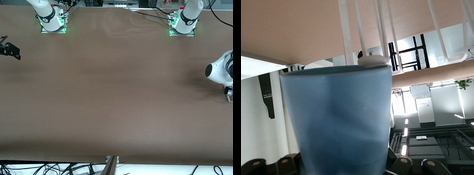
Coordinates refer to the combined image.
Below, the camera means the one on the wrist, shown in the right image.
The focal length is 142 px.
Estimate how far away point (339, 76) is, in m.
0.071
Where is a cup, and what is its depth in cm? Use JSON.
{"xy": [339, 120], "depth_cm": 8.0}
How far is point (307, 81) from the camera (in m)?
0.072
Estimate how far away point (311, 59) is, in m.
0.553
